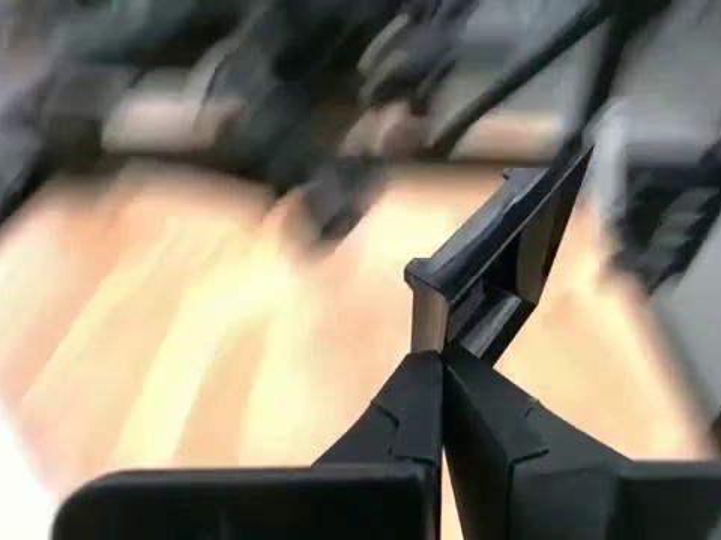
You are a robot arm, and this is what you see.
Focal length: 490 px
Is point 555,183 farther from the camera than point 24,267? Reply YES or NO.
NO

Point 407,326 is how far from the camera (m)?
0.526

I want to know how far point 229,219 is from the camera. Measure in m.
0.700

